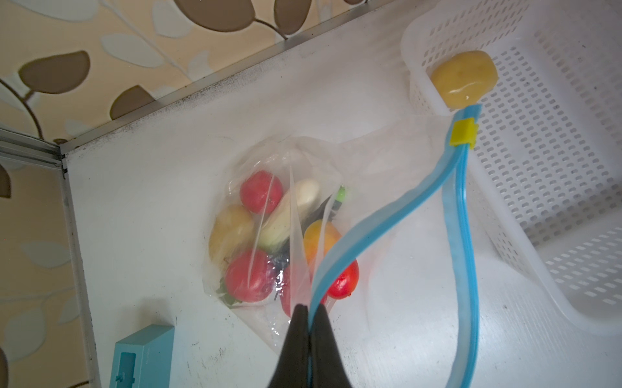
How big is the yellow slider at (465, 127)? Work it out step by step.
True size ≈ 1.2 cm
Edge pixels: (462, 144), (467, 118)
Apparent size = √((467 - 462)² + (144 - 118)²) = 26 px
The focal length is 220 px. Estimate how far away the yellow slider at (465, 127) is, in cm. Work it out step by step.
Depth = focal length × true size / apparent size = 220 × 1.2 / 26 = 10.2 cm
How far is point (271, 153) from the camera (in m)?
0.36
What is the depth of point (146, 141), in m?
0.40
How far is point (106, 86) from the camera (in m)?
0.37
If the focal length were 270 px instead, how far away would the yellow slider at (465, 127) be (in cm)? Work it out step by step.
Depth = focal length × true size / apparent size = 270 × 1.2 / 26 = 12.5 cm
